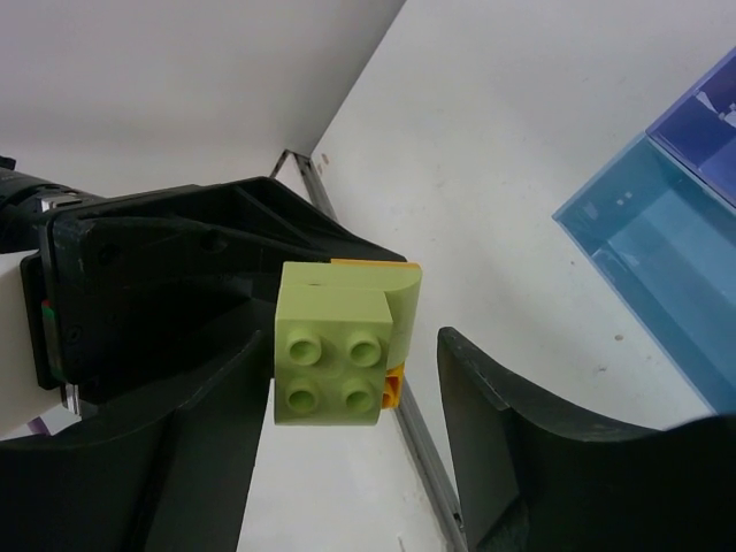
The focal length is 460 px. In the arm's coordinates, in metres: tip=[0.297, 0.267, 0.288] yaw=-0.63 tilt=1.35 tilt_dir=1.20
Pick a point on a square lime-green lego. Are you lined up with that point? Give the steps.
Square lime-green lego: pixel (334, 330)
Where the gripper would land, going straight down: (650, 392)
Offset right in the image ≈ 0.015 m (measured parallel to the ground, though from here the point appears left of the landing spot)
Offset up in the image ≈ -0.004 m
Image right, in the arm's axes = (cos(yaw), sin(yaw)) = (cos(-0.63), sin(-0.63)) = (0.808, -0.589)
Image up, in the arm's axes = (-sin(yaw), cos(yaw)) = (0.589, 0.808)
Move = offset right × image right + offset up × image up = 0.015 × (0.808, -0.589) + (-0.004) × (0.589, 0.808) = (0.010, -0.012) m
Goal = tip + move = (0.297, 0.267) + (0.010, -0.012) = (0.307, 0.255) m
Length of the move = √(0.010² + (-0.012)²) = 0.016 m
Lined up (within 0.02 m)? 0.016 < 0.02, so yes
